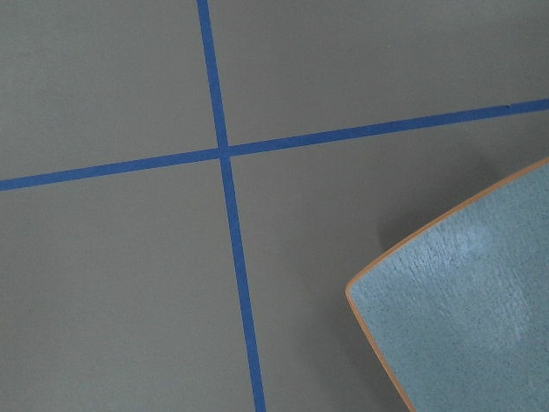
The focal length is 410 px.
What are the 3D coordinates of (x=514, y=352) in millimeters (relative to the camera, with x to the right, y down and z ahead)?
(192, 117, 321)

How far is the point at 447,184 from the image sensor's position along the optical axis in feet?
1.231

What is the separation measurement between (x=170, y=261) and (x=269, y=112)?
0.554 ft

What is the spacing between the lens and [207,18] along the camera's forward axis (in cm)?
38.6

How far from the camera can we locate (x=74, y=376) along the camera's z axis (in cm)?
38.5

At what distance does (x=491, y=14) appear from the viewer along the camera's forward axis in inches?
14.82

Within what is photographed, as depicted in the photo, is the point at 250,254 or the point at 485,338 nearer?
the point at 485,338

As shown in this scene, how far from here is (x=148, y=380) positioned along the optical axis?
38.3 centimetres

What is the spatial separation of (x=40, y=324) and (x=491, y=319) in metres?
0.403

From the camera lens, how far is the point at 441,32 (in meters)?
0.378

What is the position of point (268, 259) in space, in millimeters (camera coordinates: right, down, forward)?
(-5, 50, 380)

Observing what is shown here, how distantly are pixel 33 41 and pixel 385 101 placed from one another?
0.341 meters

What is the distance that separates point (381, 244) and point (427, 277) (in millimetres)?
61

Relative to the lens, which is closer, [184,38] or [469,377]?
[469,377]

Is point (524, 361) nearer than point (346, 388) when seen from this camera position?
Yes

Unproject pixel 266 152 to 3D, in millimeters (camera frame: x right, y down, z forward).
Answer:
(-8, -50, 382)

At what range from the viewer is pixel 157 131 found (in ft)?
1.264

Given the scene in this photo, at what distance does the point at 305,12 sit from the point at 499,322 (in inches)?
12.56

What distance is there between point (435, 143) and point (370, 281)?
0.152 meters

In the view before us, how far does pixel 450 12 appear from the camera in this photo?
1.239 ft

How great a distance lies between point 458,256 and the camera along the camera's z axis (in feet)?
1.058
